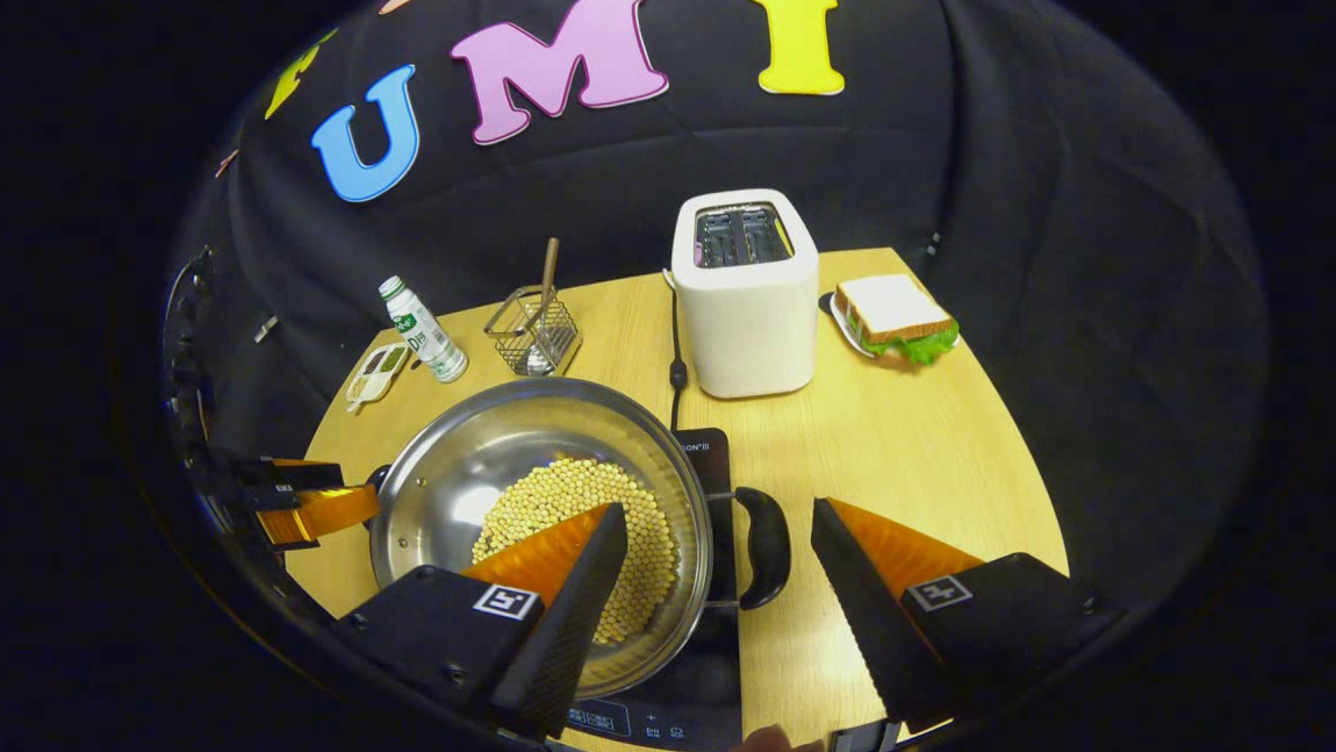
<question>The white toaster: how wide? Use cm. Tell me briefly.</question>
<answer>It's about 11.3 centimetres across.</answer>
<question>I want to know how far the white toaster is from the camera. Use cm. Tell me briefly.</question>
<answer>The depth is 29.7 centimetres.</answer>
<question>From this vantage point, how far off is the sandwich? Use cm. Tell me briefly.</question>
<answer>Roughly 36.1 centimetres.</answer>
